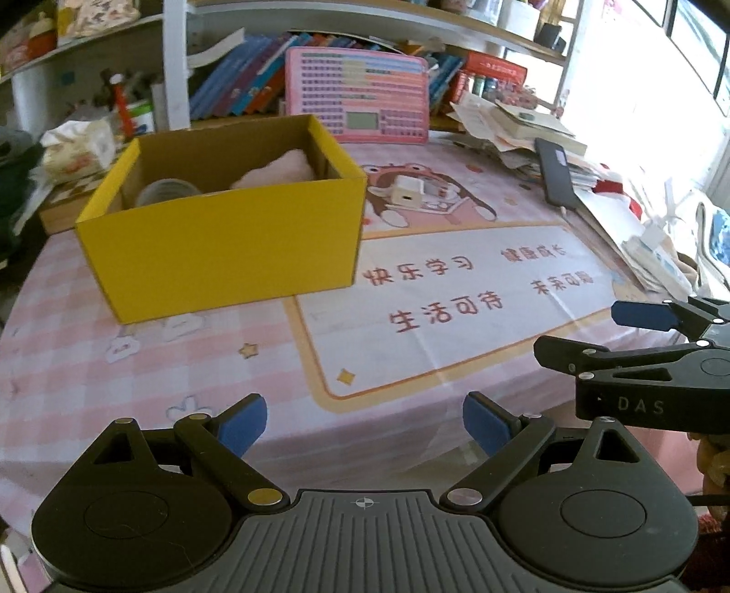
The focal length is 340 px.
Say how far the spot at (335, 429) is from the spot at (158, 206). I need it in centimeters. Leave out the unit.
21.1

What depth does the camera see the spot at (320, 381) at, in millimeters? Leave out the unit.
265

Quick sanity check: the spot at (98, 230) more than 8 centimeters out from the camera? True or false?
True

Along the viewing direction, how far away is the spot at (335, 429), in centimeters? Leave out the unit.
24.1

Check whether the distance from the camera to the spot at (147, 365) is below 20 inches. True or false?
True

